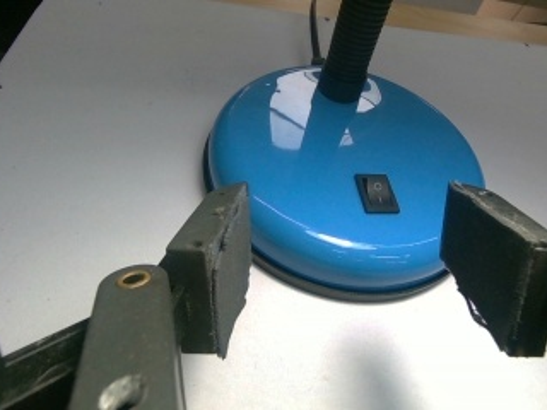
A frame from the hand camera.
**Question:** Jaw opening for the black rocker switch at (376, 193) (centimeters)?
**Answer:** About 1.5 cm.

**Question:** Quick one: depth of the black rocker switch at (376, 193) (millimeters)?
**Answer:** I'd say 158 mm.

